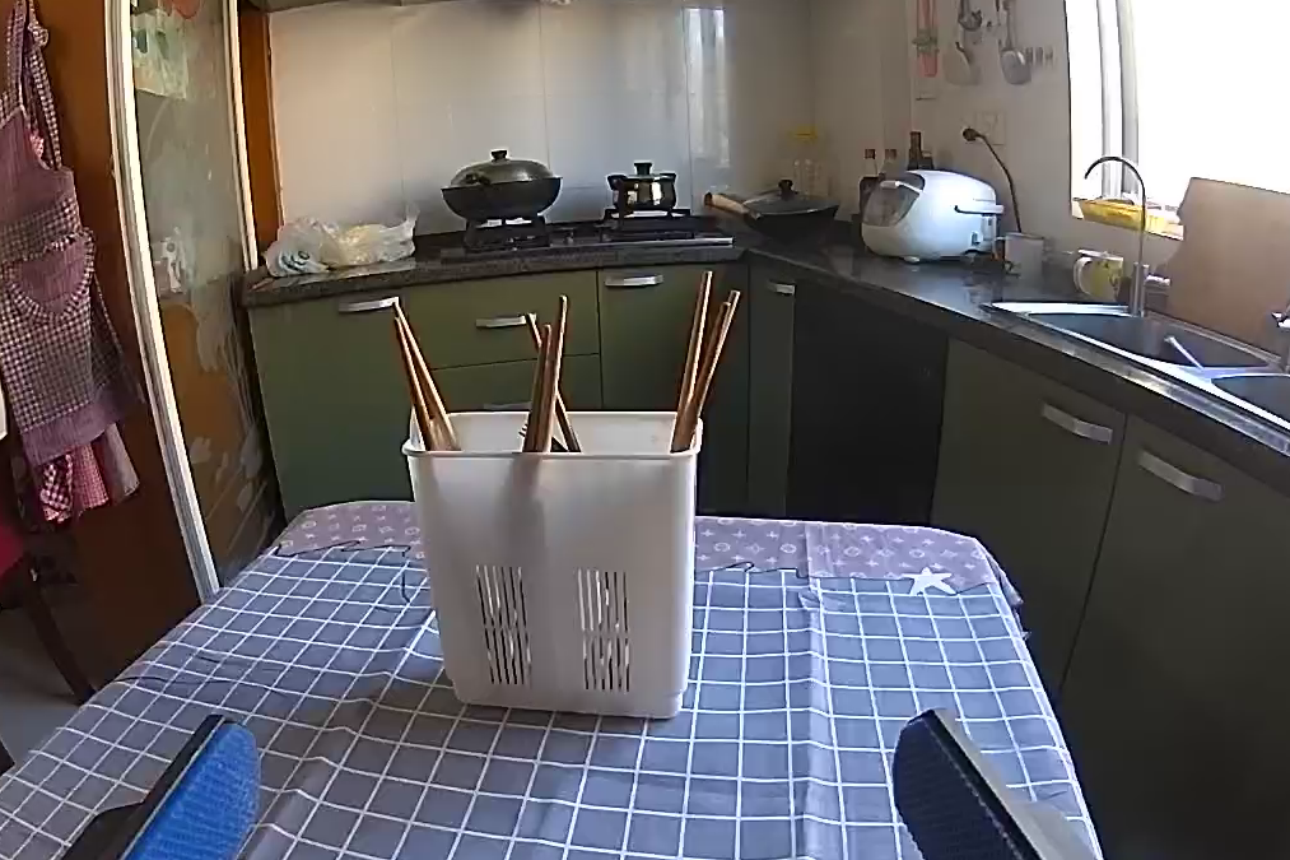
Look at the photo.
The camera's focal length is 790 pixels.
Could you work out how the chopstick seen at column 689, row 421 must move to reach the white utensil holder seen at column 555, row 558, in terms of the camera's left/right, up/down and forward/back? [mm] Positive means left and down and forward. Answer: (66, 67, 1)
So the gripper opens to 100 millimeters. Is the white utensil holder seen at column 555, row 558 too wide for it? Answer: yes
